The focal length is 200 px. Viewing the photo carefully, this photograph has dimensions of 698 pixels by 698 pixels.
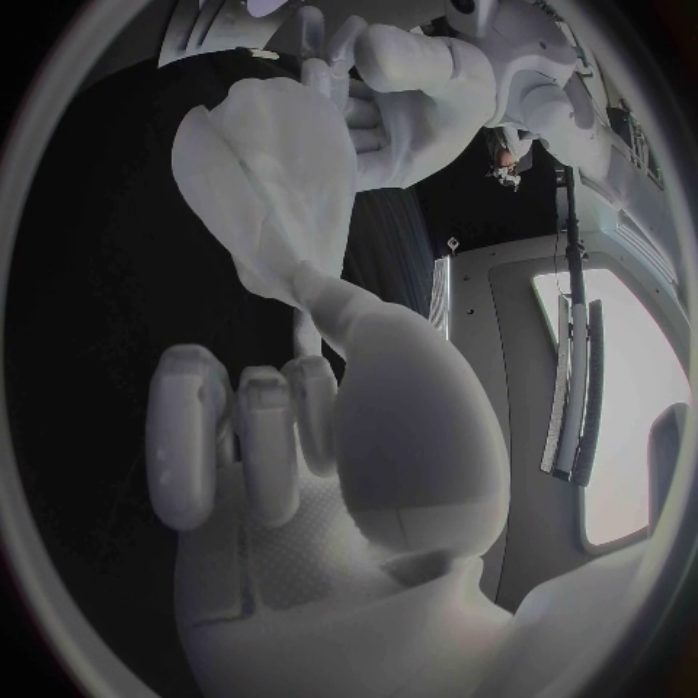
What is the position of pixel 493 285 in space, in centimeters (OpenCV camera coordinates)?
(177.2, -59.3, 187.4)

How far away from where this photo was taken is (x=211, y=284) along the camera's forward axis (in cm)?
39.6

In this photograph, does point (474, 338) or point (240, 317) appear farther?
point (474, 338)

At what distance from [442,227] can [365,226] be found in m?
2.141

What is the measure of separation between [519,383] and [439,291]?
1309mm

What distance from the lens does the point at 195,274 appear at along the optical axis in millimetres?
363

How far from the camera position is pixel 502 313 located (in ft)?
5.320

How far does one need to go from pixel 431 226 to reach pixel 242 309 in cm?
291.1

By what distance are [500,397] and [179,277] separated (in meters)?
1.908

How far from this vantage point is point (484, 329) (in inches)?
65.49

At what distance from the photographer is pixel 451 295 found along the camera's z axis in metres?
2.183

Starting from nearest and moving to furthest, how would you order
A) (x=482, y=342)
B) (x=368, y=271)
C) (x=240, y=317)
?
(x=240, y=317)
(x=368, y=271)
(x=482, y=342)

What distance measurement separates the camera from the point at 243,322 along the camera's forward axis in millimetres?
461

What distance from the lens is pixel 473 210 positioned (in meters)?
2.121

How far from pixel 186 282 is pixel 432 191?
2.932 metres

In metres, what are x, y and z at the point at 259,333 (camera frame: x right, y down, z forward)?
(-0.225, -0.031, 0.494)

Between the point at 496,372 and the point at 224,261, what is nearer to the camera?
the point at 224,261

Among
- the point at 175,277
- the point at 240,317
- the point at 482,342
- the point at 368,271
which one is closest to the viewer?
the point at 175,277

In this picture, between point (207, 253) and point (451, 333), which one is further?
point (451, 333)

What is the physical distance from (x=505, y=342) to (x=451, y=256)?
1607 millimetres

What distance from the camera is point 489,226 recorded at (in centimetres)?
213.0

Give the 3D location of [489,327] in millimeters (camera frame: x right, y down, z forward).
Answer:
(1455, -164, 1640)

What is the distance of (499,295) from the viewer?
1.749m
